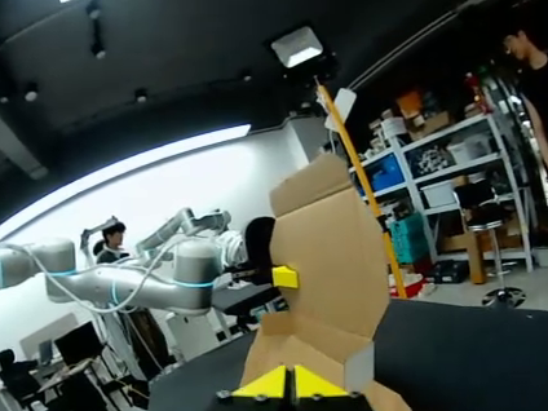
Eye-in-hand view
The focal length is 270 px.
> Distance, the box at (327, 255) to the point at (352, 340) (metres)?
0.09 m.
> Could you estimate how far the point at (256, 176) is from the camera (metres)?
3.77 m.
> I'd like the distance from the camera to the point at (106, 207). In metres, please.
2.94 m.
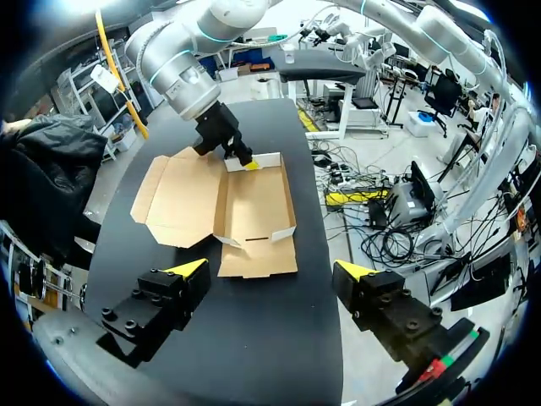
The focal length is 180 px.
> Distance, the point at (334, 138) to the box at (229, 207) (metres)?
1.61 m.
> Could you estimate how far the box at (229, 207) is from the camera (metres)?
0.38 m.
> I'd like the distance from the camera to the point at (336, 224). In metres, please.
1.10 m.
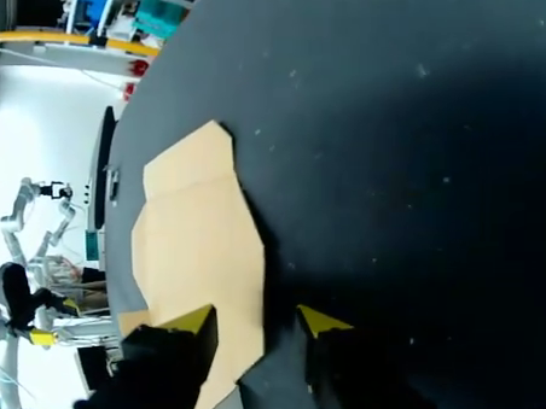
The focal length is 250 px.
> Distance, the cardboard at (199, 240) to the point at (103, 94) (metres)?
3.67 m.
> Could you estimate how far the point at (103, 94) is from the camera (metres)?
2.64 m.
> I'd like the distance from the camera to the cardboard at (199, 240). In metres, please.
0.18 m.
